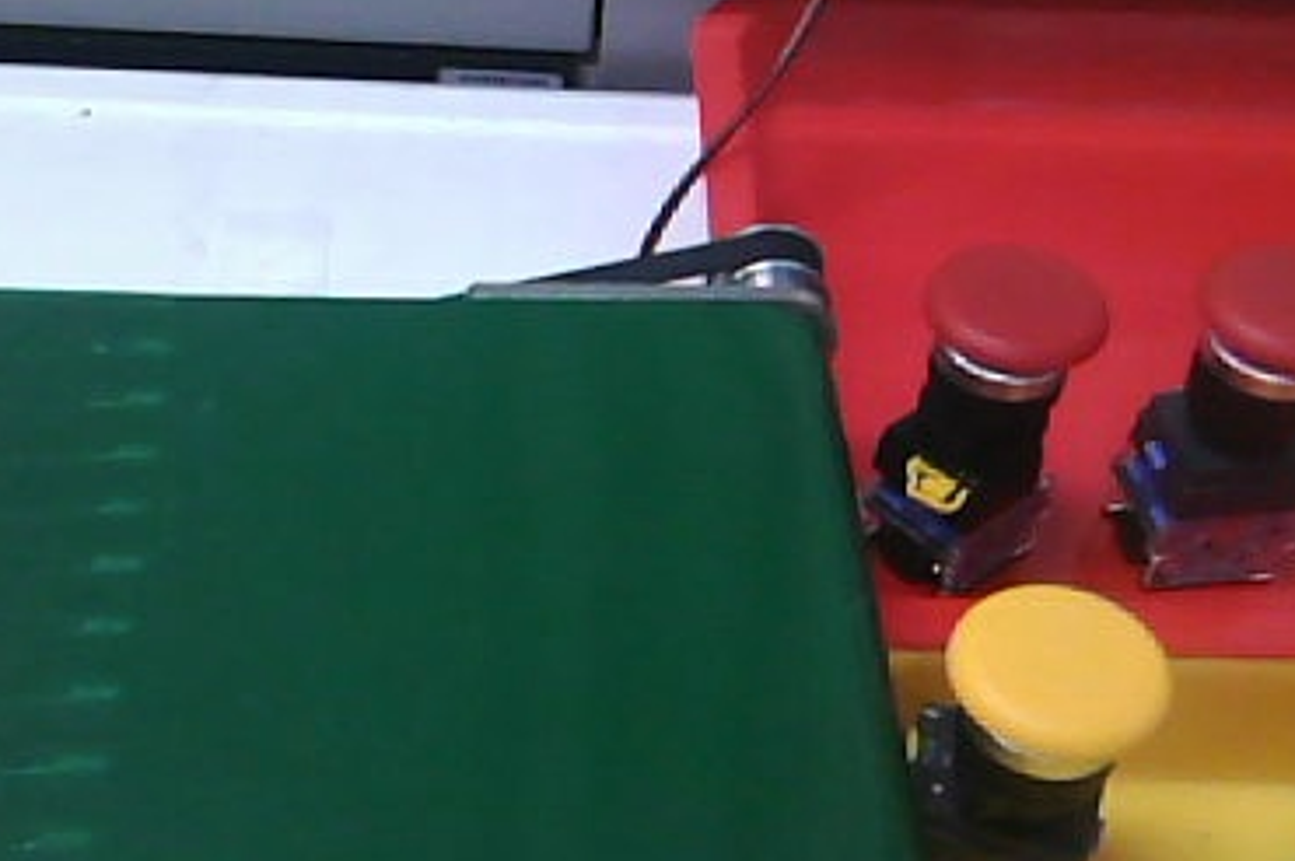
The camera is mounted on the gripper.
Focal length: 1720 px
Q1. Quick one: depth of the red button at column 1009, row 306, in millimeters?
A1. Around 356 millimeters

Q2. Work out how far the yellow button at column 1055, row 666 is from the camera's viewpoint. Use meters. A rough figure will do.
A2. Around 0.30 meters

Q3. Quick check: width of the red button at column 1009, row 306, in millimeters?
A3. Around 36 millimeters

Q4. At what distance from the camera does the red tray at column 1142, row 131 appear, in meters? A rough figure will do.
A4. Around 0.53 meters

